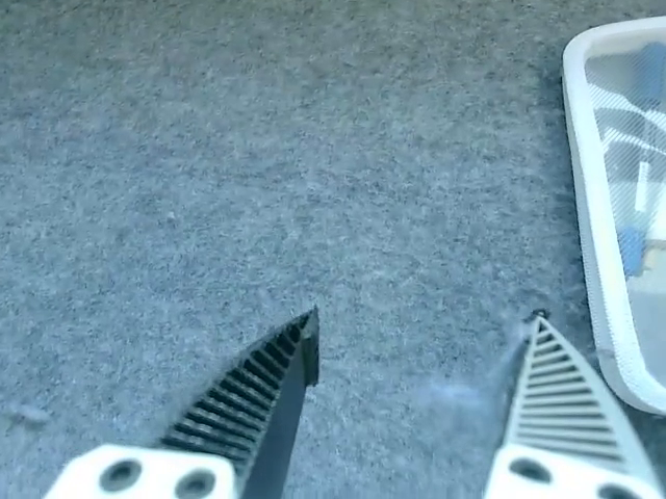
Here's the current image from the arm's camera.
The point at <393, 117> appears at a camera distance of 281mm.
Checking the point at <107, 63> against the point at <108, 326>, the farther from the camera turns out to be the point at <107, 63>.
In this image, the point at <626, 121> is behind the point at <621, 458> by roughly 179mm.
